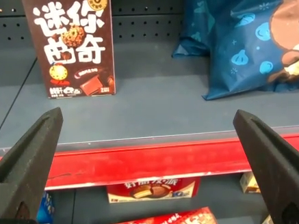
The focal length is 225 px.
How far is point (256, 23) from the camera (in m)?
0.270
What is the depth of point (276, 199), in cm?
8.5
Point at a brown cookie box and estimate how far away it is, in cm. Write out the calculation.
Pixel: (76, 47)
Opposite edges: (35, 49), (112, 45)
Size in pixels = sqrt((112 - 35)^2 + (49 - 45)^2) = 77 px
Physical size: about 9.4 cm
Depth = focal length * physical size / size in pixels = 225 * 9.4 / 77 = 27.5 cm
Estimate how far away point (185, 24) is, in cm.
40.3
